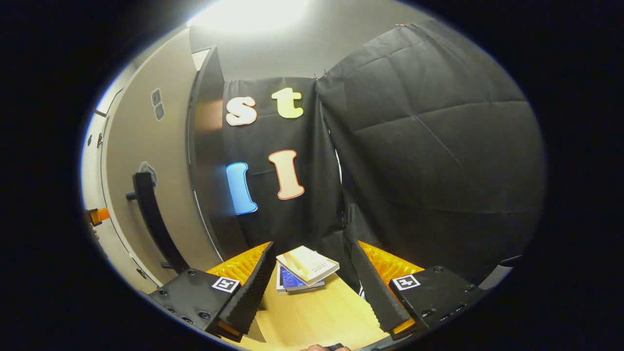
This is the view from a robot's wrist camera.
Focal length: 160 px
distance from camera to the point at (x=404, y=82) ... 39.5 centimeters
farther item, the point at (x=435, y=181) vs the point at (x=197, y=162) ... The point at (x=435, y=181)
camera-to-point at (x=298, y=271) distance ... 52.1 centimeters
the point at (x=381, y=177) camera depth ... 61.1 centimeters
measured depth of the point at (x=252, y=132) ... 77.2 centimeters
the point at (x=371, y=206) depth estimate ... 70.8 centimeters
the point at (x=381, y=177) distance from the point at (x=404, y=82) ... 46.1 centimeters
